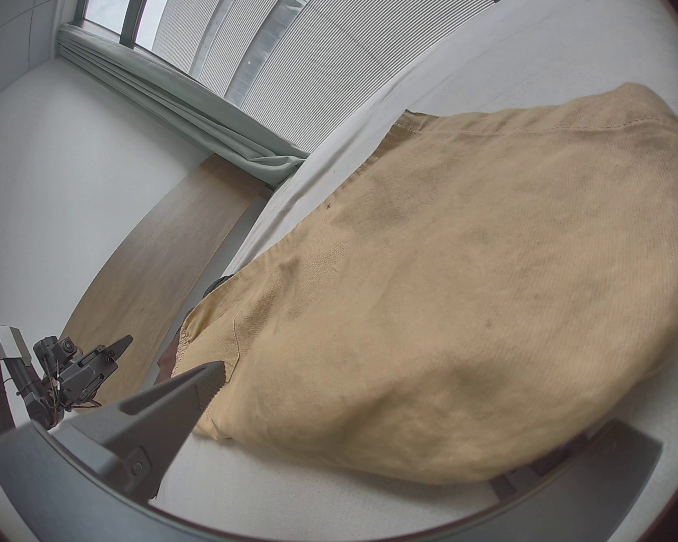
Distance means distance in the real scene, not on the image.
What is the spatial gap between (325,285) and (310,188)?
35.5cm

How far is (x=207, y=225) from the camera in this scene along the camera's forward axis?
3.016ft

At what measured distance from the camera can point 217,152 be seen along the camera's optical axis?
95.7 centimetres

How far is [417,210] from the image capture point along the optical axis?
0.352 feet

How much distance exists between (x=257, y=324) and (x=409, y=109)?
32.7 cm

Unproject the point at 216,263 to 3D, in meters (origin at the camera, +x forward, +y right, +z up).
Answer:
(0.904, -0.581, 0.033)

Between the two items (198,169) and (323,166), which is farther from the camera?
(198,169)

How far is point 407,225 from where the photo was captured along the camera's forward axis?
4.26 inches

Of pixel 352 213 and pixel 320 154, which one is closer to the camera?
pixel 352 213

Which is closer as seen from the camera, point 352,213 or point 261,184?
point 352,213

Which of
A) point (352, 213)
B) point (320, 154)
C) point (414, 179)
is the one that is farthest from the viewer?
point (320, 154)

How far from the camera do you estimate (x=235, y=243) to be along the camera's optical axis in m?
0.998

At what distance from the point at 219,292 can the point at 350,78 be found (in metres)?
1.028

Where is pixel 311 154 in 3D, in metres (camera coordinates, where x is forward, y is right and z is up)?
(1.005, -0.137, 0.607)

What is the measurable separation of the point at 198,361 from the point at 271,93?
1.217 m

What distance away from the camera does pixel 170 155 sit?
878mm

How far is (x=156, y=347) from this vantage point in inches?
24.76

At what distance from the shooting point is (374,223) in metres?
0.126

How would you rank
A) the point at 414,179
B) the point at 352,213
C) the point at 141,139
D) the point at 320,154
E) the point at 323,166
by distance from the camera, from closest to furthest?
1. the point at 414,179
2. the point at 352,213
3. the point at 323,166
4. the point at 320,154
5. the point at 141,139

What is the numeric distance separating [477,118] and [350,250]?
12.3cm

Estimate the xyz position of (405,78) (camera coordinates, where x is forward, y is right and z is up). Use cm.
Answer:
(41.2, 18.3, 49.2)

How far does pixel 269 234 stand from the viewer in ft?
1.548

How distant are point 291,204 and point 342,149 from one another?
0.536ft
